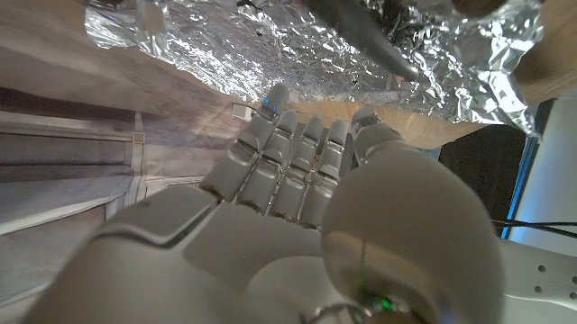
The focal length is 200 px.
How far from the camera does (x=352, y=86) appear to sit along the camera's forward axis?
0.290m

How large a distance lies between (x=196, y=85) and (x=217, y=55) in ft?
1.243

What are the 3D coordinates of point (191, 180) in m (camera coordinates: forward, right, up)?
(0.668, -0.335, -0.035)

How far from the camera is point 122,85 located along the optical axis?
46.6 cm

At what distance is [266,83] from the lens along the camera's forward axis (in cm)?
39.0

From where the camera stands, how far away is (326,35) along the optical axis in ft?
0.652

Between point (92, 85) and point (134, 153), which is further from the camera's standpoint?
point (134, 153)

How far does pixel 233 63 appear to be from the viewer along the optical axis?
0.344 metres

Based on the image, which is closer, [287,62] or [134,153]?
[287,62]

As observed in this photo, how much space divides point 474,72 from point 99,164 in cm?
64.1

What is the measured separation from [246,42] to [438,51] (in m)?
0.214

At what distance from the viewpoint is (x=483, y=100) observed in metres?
0.186

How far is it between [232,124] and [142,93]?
13.51 inches

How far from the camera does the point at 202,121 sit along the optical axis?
678 mm

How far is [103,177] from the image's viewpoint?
451 mm

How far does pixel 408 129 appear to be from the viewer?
1.569ft

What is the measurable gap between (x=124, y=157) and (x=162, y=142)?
9.8cm

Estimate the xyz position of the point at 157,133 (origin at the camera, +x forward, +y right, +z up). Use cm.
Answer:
(54.4, -36.6, 8.9)

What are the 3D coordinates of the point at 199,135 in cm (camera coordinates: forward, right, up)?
(67.4, -31.1, 10.5)

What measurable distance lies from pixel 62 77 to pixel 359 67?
54.2 centimetres

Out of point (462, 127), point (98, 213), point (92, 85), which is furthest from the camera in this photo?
point (98, 213)

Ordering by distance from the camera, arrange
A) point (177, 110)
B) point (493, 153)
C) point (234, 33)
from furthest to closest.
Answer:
point (493, 153)
point (177, 110)
point (234, 33)
